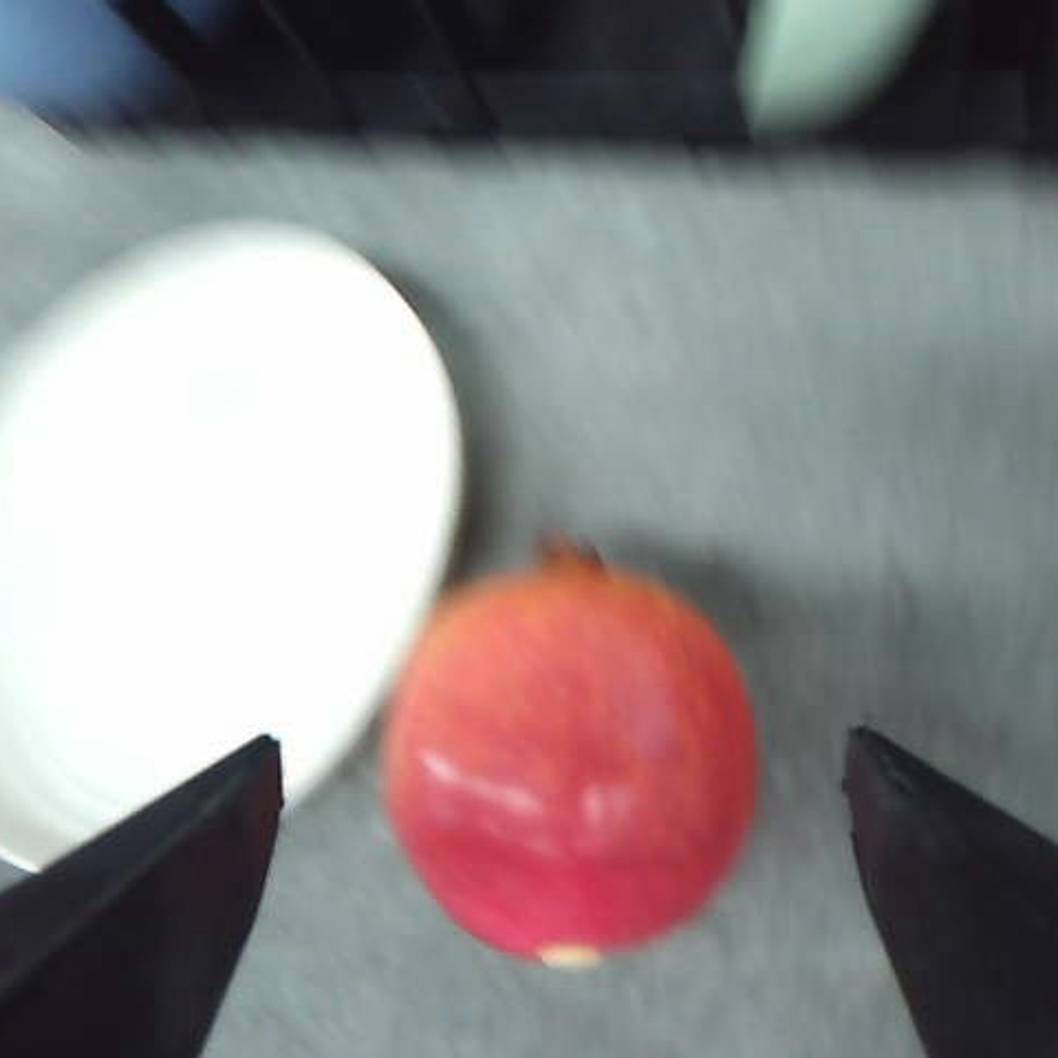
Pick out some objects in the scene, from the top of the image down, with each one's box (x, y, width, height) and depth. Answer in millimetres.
- light green object: [738, 0, 199, 137]; 199 mm
- red pomegranate: [384, 544, 372, 421]; 177 mm

